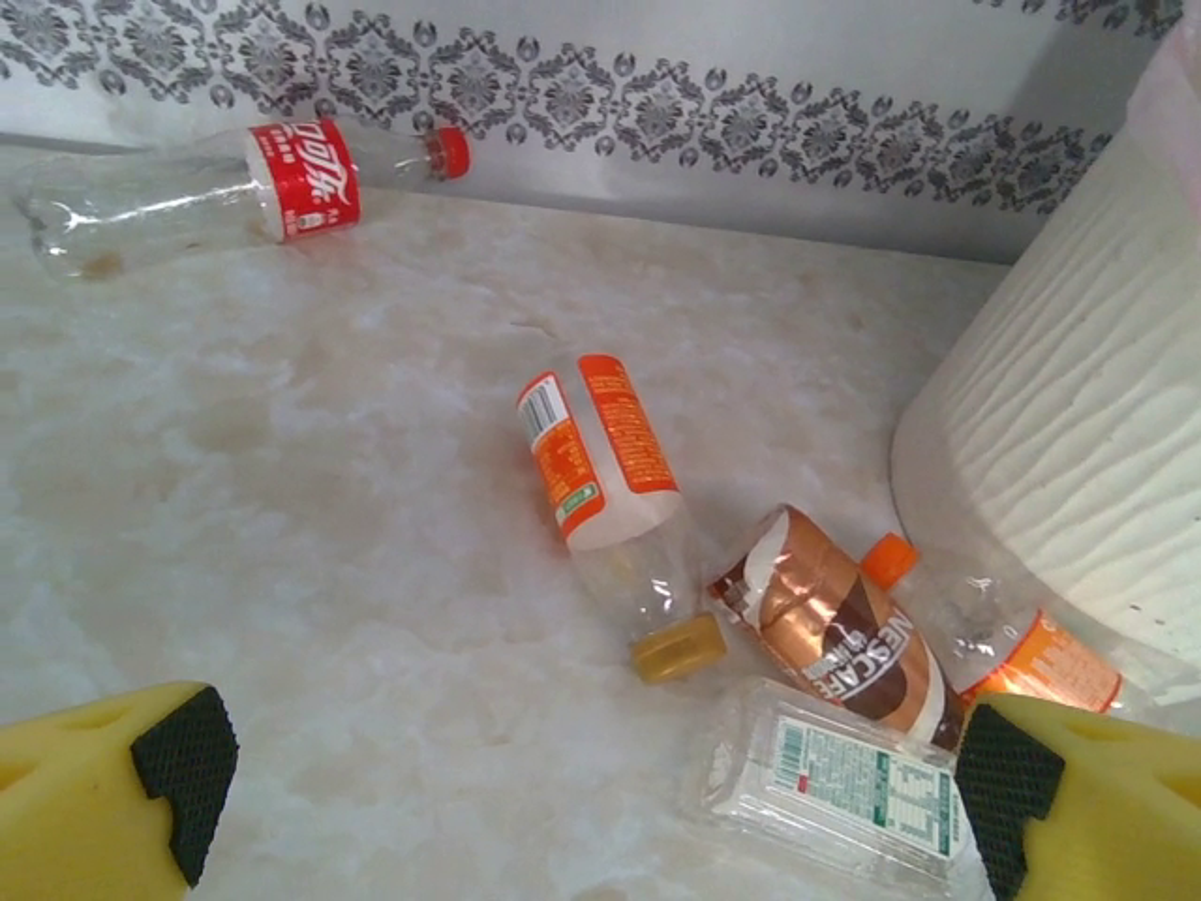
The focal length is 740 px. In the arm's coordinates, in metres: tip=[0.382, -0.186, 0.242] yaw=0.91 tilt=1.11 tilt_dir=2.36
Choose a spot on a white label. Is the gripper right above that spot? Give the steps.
White label: at (845, 787)
Going straight down, the gripper lands: below the image
Offset right in the image ≈ 0.135 m
Offset up in the image ≈ 0.035 m
Image right, in the arm's axes = (cos(yaw), sin(yaw)) = (cos(0.91), sin(0.91)) = (0.614, 0.790)
Image up, in the arm's axes = (-sin(yaw), cos(yaw)) = (-0.790, 0.614)
Move = offset right × image right + offset up × image up = 0.135 × (0.614, 0.790) + 0.035 × (-0.790, 0.614) = (0.055, 0.128) m
Target = tip + move = (0.382, -0.186) + (0.055, 0.128) = (0.437, -0.058) m
Distance to move = √(0.055² + 0.128²) = 0.139 m
Lined up (within 0.02 m)? 0.139 ≥ 0.02, so no
